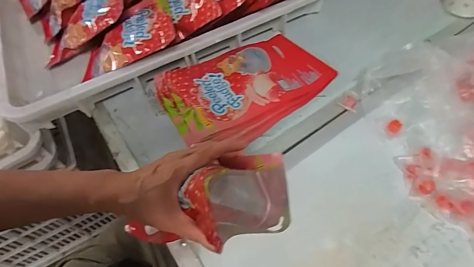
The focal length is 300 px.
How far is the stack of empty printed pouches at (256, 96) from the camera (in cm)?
51.4
